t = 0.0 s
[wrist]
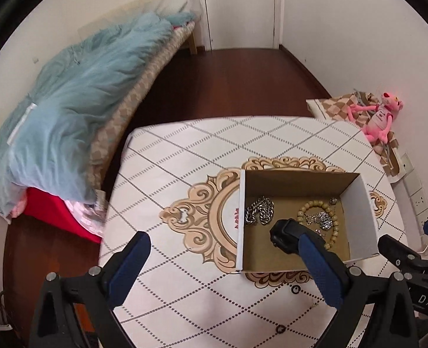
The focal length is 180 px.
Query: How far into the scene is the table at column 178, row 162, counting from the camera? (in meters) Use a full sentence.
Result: The camera's distance to the table at column 178, row 162 comes out to 0.328 m.
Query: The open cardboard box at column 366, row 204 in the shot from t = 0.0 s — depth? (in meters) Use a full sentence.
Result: The range from the camera to the open cardboard box at column 366, row 204 in the shot from t = 0.0 s is 0.176 m.
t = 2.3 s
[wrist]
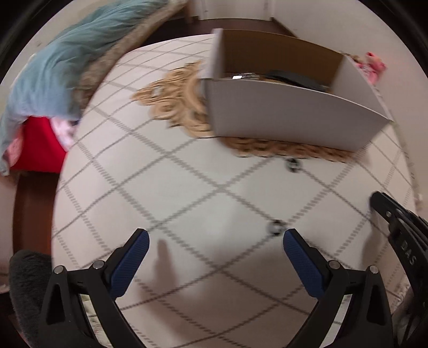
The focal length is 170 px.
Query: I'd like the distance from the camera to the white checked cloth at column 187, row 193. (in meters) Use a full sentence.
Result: Seen from the camera, the white checked cloth at column 187, row 193 lies at a depth of 0.143 m.
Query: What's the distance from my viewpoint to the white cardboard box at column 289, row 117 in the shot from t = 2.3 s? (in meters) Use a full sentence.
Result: Measured from the camera, the white cardboard box at column 289, row 117 in the shot from t = 2.3 s is 0.118 m away.
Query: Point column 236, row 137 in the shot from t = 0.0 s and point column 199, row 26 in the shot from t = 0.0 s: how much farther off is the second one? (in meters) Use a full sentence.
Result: The depth of point column 199, row 26 in the shot from t = 0.0 s minus the depth of point column 236, row 137 in the shot from t = 0.0 s comes out to 1.254 m.
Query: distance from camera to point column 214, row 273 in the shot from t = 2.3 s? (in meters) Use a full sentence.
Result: The depth of point column 214, row 273 in the shot from t = 2.3 s is 0.119 m.
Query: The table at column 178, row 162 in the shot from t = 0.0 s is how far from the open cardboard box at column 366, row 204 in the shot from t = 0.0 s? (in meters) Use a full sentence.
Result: The segment joining the open cardboard box at column 366, row 204 in the shot from t = 0.0 s and the table at column 178, row 162 in the shot from t = 0.0 s has a length of 0.315 m.
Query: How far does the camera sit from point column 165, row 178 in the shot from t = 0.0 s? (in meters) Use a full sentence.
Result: Seen from the camera, point column 165, row 178 in the shot from t = 0.0 s lies at a depth of 0.312 m.
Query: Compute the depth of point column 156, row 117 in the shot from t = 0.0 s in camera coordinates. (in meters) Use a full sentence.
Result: The image puts point column 156, row 117 in the shot from t = 0.0 s at a depth of 1.154 m.
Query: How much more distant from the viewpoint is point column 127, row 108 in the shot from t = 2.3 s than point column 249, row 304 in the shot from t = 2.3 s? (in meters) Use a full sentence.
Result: The range offset of point column 127, row 108 in the shot from t = 2.3 s beyond point column 249, row 304 in the shot from t = 2.3 s is 0.080 m.
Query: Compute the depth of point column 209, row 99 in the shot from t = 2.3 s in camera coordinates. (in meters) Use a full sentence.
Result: Measured from the camera, point column 209, row 99 in the shot from t = 2.3 s is 0.110 m away.
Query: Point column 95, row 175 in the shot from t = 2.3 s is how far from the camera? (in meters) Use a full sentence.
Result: As far as I can tell, point column 95, row 175 in the shot from t = 2.3 s is 0.156 m from the camera.
